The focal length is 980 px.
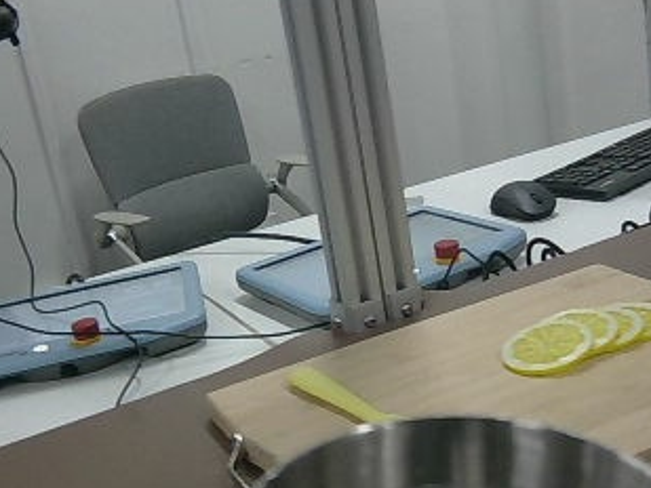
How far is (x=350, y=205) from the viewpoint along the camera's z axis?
70.4cm

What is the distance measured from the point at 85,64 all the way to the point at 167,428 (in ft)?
6.611

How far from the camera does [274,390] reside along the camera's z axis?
62.2 centimetres

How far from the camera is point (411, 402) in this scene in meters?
0.578

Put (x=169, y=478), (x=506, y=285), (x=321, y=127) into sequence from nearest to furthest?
(x=169, y=478) → (x=321, y=127) → (x=506, y=285)

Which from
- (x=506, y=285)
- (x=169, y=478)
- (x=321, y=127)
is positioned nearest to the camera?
(x=169, y=478)

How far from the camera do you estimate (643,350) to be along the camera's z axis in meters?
0.599

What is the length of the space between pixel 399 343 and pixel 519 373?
0.330 ft

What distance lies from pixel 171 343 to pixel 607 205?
0.625 m

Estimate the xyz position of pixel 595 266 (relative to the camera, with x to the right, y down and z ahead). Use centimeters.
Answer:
(21.2, 1.7, 76.2)

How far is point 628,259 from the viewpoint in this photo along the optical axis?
80.6 cm

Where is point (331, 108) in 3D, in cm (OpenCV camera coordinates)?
(0.5, -9.4, 68.6)

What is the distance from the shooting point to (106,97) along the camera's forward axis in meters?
2.357

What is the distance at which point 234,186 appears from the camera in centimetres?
249.6

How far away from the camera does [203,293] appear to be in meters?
1.130

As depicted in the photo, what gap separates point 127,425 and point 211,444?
7.5 centimetres

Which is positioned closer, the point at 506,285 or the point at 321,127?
the point at 321,127

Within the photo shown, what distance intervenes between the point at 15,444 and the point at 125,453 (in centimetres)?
8.6

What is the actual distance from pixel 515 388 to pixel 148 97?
1.968 meters

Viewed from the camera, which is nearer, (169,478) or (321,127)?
(169,478)

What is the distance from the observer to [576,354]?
590 mm

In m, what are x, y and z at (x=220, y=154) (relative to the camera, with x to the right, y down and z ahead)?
(-0.269, -0.229, 2.539)
